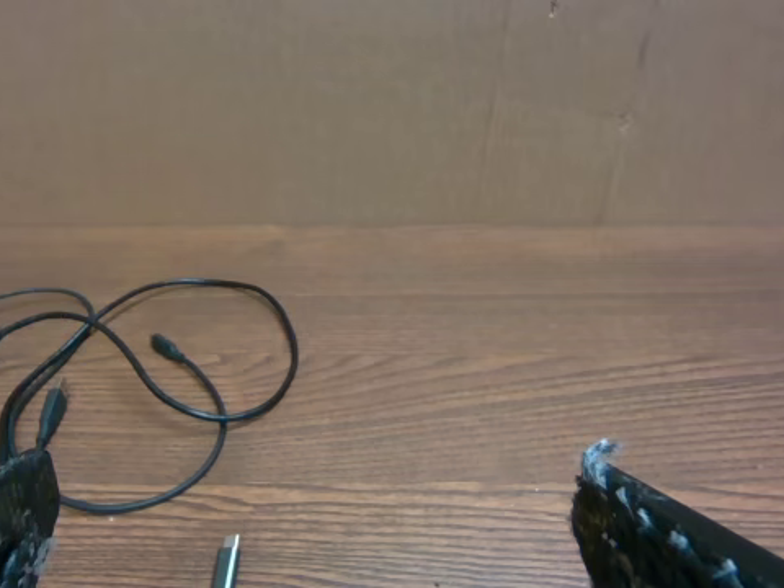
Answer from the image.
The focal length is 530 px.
1. how much further does the gripper need to advance to be level with the small black plug at pixel column 164, row 345
Round it.
27cm
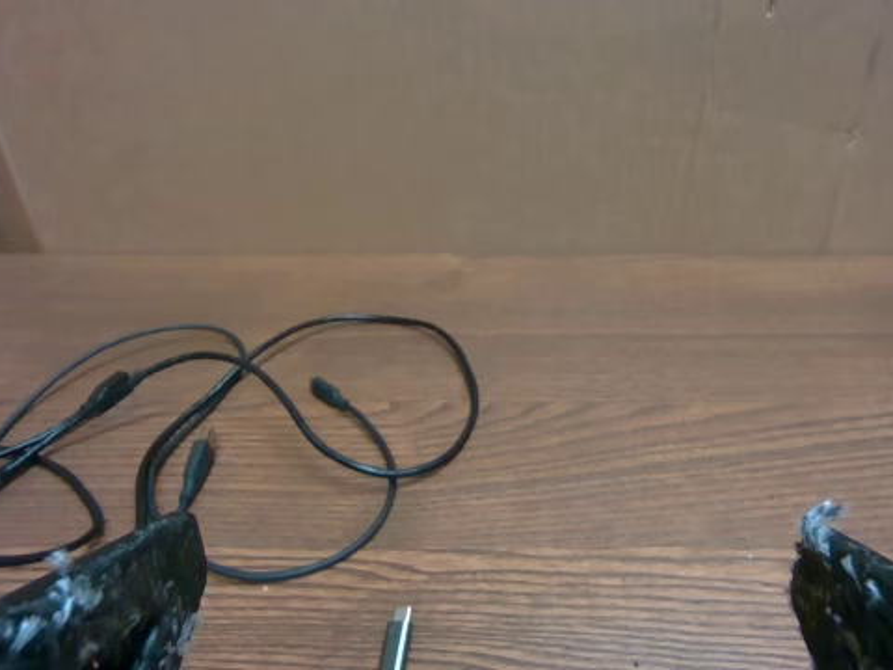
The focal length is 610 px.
2. how much further does the gripper need to advance to be level with the small black plug at pixel column 326, row 391
Round it.
27cm
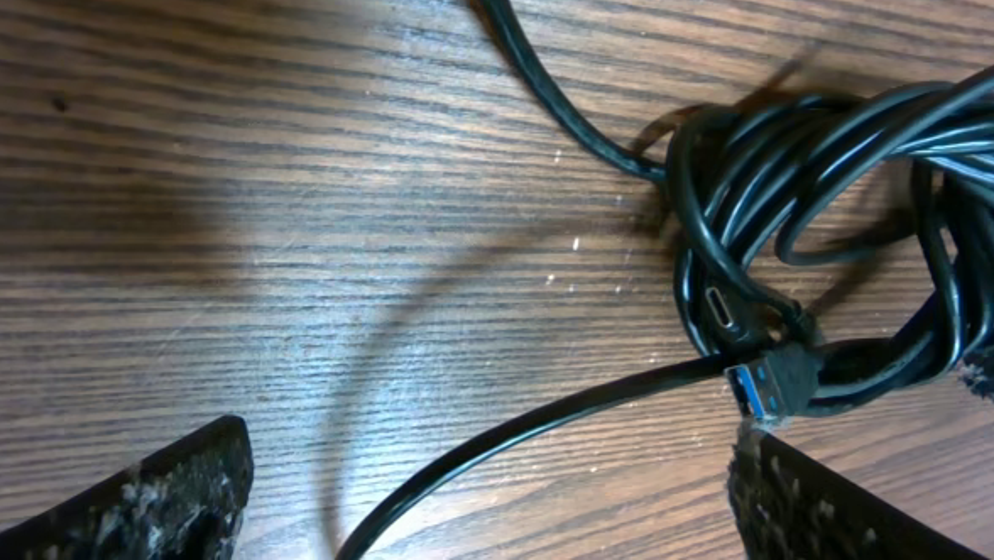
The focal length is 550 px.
3. how much further does the gripper need to advance to be level with the plug at pixel column 773, row 381
Round it.
3cm
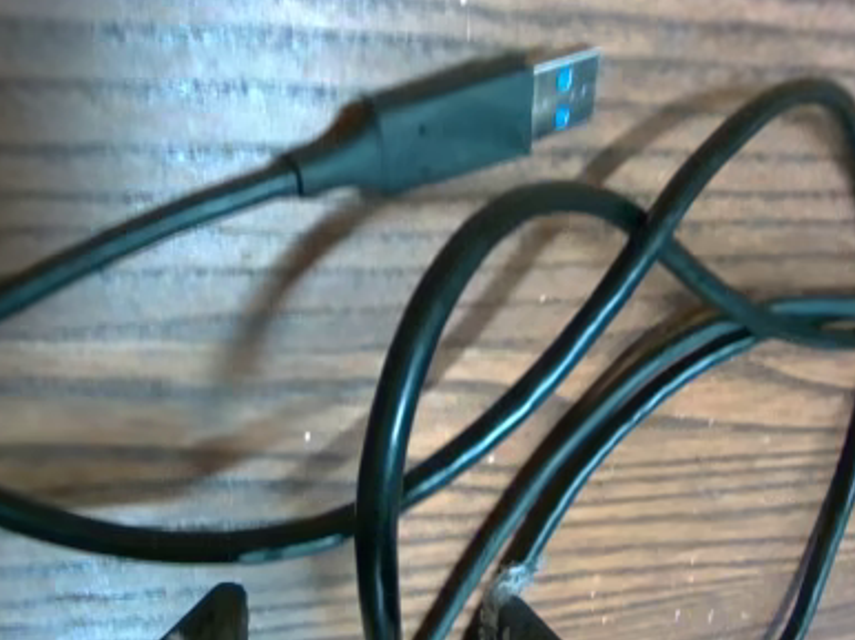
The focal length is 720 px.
4. how much further does the gripper need to advance to be level with the USB plug
Round it.
4cm
